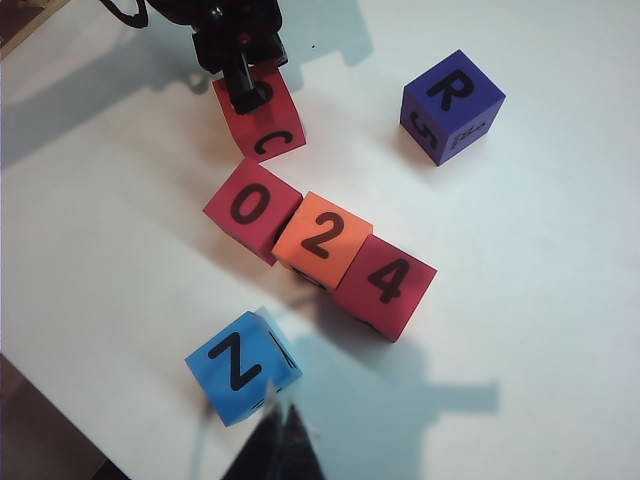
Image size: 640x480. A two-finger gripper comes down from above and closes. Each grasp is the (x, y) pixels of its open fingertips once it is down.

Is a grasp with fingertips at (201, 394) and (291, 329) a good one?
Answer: Yes

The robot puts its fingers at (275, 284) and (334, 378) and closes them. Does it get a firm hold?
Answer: No

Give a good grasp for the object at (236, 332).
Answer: [[205, 401], [293, 332]]

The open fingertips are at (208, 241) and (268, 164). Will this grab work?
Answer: No

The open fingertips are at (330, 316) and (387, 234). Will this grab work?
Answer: Yes

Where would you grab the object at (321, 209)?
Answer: [[293, 289], [348, 207]]

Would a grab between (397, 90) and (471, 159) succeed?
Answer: Yes

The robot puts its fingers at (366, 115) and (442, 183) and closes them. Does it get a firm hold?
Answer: No

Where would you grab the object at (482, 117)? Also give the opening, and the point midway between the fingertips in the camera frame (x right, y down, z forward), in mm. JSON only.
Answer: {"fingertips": [[408, 79], [490, 150]], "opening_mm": 87, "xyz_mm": [95, -96, 352]}

